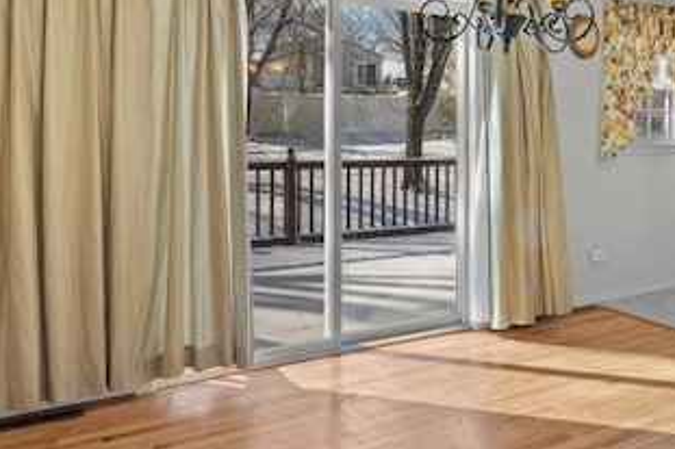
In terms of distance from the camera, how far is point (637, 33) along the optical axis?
454 centimetres

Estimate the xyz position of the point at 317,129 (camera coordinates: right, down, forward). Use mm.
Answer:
(-97, -545, 3795)

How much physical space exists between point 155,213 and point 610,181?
3093 mm

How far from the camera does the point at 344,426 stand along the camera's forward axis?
2.96 meters

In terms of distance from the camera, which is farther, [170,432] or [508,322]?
[508,322]

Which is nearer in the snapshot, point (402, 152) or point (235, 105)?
point (235, 105)

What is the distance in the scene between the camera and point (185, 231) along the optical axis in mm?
3341

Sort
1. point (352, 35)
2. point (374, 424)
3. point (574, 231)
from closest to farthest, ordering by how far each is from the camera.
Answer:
point (374, 424) → point (352, 35) → point (574, 231)

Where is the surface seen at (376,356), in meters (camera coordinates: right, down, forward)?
(0.24, 0.71, 3.81)

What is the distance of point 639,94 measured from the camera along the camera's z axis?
181 inches

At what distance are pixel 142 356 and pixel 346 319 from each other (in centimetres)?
135

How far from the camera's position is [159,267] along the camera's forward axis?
333 centimetres

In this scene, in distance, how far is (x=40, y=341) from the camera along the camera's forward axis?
3.11 meters

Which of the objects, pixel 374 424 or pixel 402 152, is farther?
pixel 402 152

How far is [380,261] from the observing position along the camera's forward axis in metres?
5.17

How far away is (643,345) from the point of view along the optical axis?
3.72 meters

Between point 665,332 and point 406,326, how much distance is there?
1.57m

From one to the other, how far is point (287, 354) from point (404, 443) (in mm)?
1199

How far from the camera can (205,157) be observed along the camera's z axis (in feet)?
10.8

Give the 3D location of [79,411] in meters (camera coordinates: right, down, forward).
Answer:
(-1.08, 0.78, 3.26)

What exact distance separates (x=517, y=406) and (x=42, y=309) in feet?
6.79

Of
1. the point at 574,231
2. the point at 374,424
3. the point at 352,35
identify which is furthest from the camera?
the point at 574,231

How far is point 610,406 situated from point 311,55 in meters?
2.36
